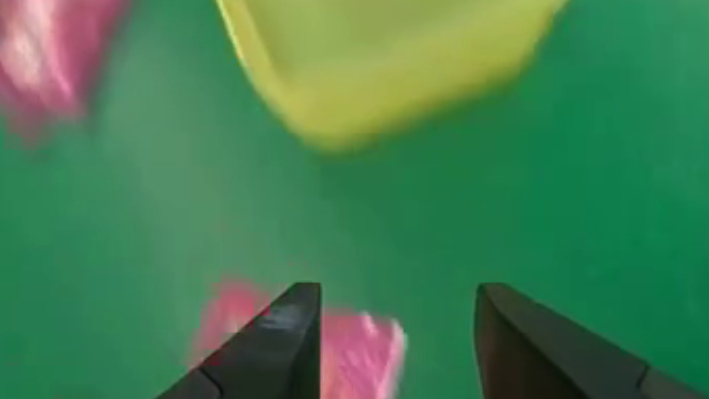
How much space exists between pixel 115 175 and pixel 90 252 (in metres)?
0.033

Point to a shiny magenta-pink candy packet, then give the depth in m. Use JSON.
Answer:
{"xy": [352, 379], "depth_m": 0.243}

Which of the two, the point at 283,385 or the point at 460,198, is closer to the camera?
the point at 283,385

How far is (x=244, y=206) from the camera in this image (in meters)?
0.267

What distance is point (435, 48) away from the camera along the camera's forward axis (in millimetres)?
247

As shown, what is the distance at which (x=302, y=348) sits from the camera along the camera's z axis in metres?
0.081

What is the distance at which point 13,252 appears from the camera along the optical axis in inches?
10.61

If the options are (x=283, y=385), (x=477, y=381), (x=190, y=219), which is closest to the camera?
(x=283, y=385)

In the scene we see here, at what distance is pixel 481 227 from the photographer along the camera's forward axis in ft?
0.846

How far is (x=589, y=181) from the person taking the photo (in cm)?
26.0

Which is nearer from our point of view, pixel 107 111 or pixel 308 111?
pixel 308 111

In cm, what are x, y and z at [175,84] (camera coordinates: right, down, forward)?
(-7.6, -4.9, 28.8)

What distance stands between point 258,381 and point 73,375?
0.687 ft

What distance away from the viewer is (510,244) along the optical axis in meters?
0.255

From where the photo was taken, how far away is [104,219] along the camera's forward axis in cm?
27.1

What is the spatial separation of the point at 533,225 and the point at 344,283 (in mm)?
75

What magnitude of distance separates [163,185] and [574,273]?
0.536 feet

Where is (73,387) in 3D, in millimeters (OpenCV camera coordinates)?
(-105, 70, 251)
